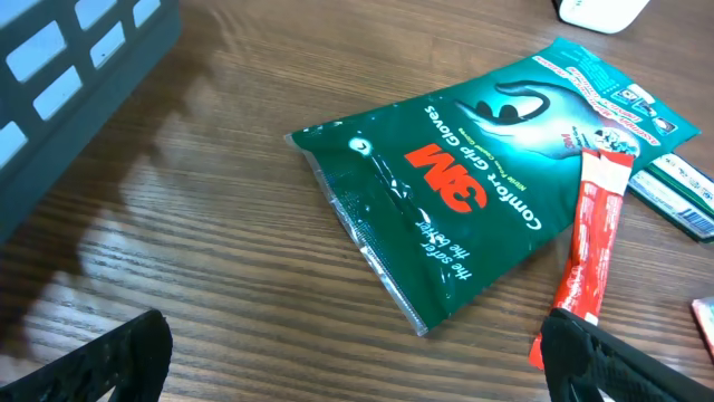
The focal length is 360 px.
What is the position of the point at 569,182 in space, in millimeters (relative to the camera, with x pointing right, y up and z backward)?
(138, 13, -235)

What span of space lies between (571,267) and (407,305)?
105 mm

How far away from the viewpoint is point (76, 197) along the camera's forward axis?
185 mm

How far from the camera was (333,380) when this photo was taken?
170mm

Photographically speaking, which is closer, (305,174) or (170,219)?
(170,219)

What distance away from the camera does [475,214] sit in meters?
0.21

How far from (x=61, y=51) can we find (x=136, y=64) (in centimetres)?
5.9

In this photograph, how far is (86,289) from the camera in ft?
0.54

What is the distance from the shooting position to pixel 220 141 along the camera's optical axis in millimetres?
221

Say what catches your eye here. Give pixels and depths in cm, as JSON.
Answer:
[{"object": "green bag", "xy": [480, 178], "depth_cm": 23.0}, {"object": "red stick", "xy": [590, 241], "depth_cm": 21.4}, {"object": "green-and-white packet", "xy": [681, 191], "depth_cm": 26.2}]

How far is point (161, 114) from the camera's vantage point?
0.22 metres

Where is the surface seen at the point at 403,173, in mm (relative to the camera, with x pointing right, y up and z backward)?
(27, 17, -223)

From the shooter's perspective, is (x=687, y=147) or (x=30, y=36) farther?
(x=687, y=147)

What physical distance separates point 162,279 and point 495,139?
8.78 inches

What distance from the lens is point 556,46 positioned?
317 mm

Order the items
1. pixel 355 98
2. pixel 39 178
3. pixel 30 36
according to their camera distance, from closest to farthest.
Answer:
1. pixel 30 36
2. pixel 39 178
3. pixel 355 98

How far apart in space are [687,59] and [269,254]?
0.53m

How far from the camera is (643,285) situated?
0.791 ft
